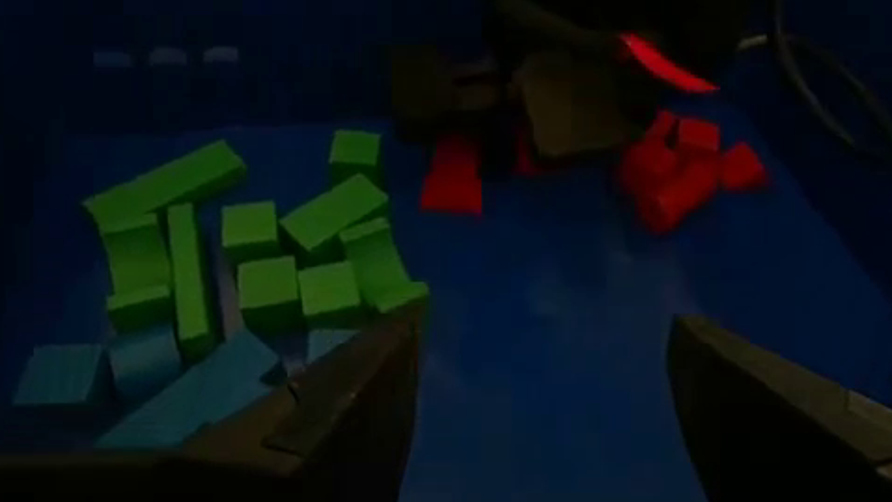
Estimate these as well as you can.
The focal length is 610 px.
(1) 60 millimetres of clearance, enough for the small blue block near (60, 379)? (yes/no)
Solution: Yes.
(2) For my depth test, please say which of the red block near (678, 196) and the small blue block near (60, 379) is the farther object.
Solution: The red block.
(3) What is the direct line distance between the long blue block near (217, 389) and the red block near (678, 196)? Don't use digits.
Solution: Three hundred millimetres.
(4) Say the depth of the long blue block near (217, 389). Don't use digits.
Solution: Two hundred eighty-six millimetres.
